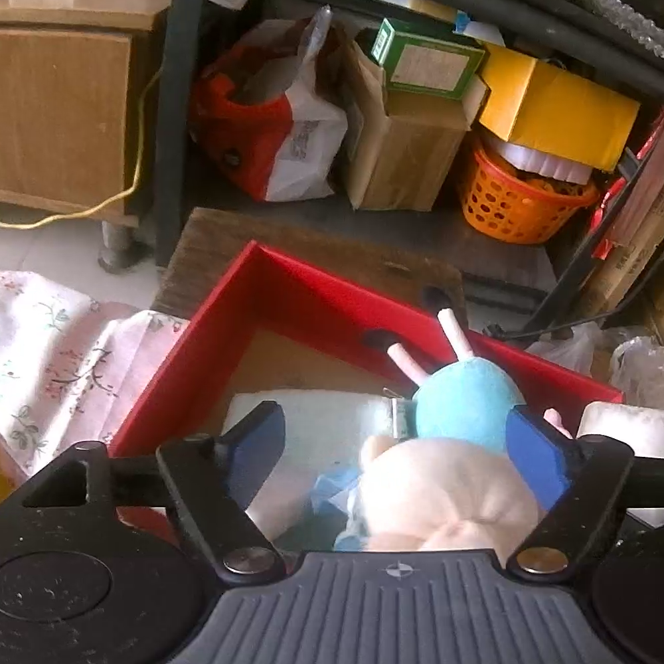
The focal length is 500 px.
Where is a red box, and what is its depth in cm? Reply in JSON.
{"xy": [268, 290], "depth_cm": 32.9}
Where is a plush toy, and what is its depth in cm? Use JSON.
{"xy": [427, 494], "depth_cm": 18.4}
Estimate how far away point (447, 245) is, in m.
0.70
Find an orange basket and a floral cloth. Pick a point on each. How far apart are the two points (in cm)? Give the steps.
Orange basket: pixel (508, 209), depth ≈ 69.4 cm
Floral cloth: pixel (58, 365), depth ≈ 26.7 cm
Offset in the image plane ≈ 41.7 cm
Depth offset = 69.4 - 26.7 = 42.7 cm
Total distance = √(offset in the image plane² + depth offset²) = √(41.7² + 42.7²) = 59.7 cm
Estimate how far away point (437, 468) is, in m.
0.19
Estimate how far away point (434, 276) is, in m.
0.47
